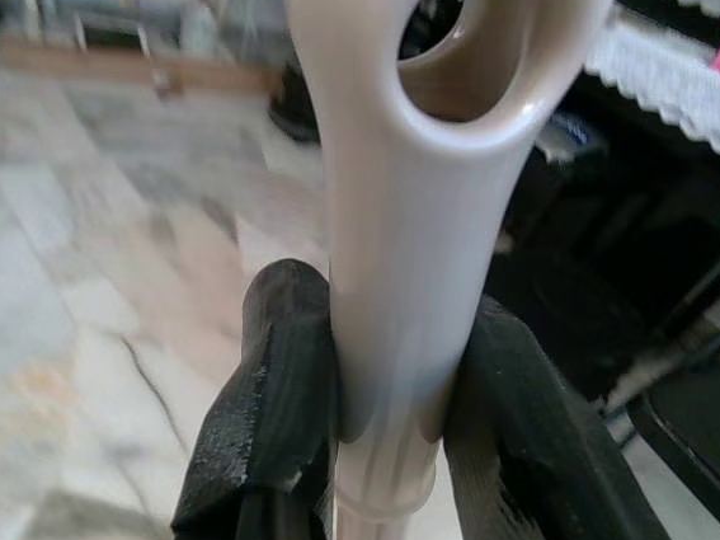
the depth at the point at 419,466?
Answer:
I'd estimate 9.2cm.
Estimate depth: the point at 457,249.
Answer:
It's roughly 6.3cm from the lens.
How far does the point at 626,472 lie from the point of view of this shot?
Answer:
Around 6.1cm.
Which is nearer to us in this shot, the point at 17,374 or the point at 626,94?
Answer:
That's the point at 17,374.
